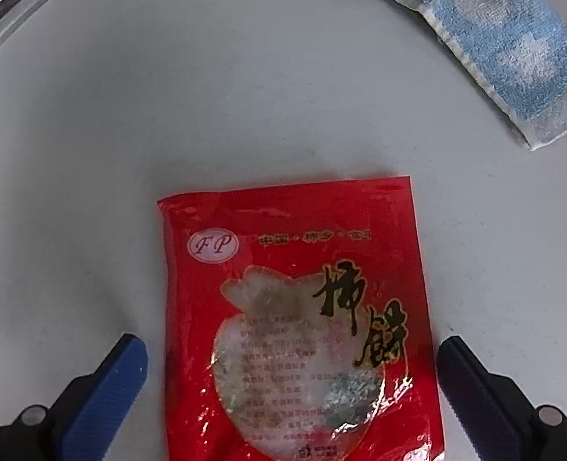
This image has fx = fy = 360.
Input: Estimate how far from the lens the white counter at pixel (122, 128) is.
Output: 5.4in
Input: Which has the lower depth value, the blue-white towel at pixel (471, 18) or the red snack wrapper at pixel (297, 349)?
Output: the red snack wrapper
Input: Can you tell if the spot at pixel (107, 264) is more than 2in away from the camera? (Y/N)
Output: Y
Input: Which one is deeper in the image, the spot at pixel (6, 248) or the spot at pixel (119, 412)?
Output: the spot at pixel (6, 248)
Input: The spot at pixel (7, 317) closer than 3in to the lens? (Y/N)
Output: N
Input: camera to the spot at pixel (467, 136) distance pls
Output: 5.3in
